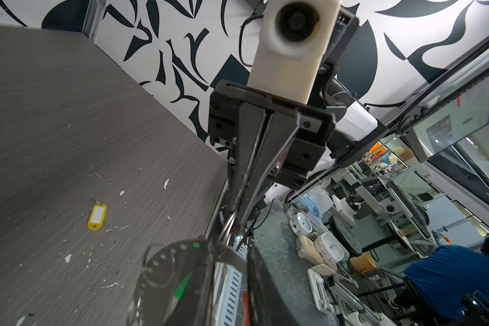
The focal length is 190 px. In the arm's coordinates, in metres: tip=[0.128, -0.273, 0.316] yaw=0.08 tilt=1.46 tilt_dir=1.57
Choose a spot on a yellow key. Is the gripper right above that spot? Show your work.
Yellow key: at (97, 216)
Going straight down, the gripper lands: below the image
Error right in the image: about -0.080 m
Error up in the image: about 0.173 m
Image right, in the arm's axes = (cos(yaw), sin(yaw)) = (cos(0.08), sin(0.08)) = (0.997, 0.080)
Image up, in the arm's axes = (-sin(yaw), cos(yaw)) = (-0.080, 0.997)
Move = error right * image right + error up * image up = -0.080 * (0.997, 0.080) + 0.173 * (-0.080, 0.997) = (-0.094, 0.166) m
Goal = tip + move = (0.128, -0.273) + (-0.094, 0.166) = (0.034, -0.107) m
Distance to move = sqrt((-0.094)^2 + 0.166^2) = 0.191 m
Lined up (within 0.02 m)? 0.191 >= 0.02, so no
